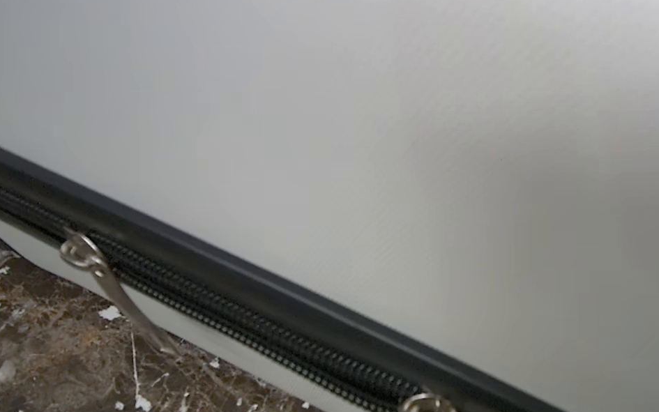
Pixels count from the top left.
Measured from the camera, point (549, 288) is 0.058 metres away.
Measured from the camera, point (478, 86) is 0.050 metres away.
Measured from the camera, point (292, 295) is 0.092 metres away.
Measured from the camera, point (138, 47) is 0.077 metres away.
Measured from the camera, point (263, 134) is 0.072 metres away.
Measured from the camera, point (346, 227) is 0.074 metres away.
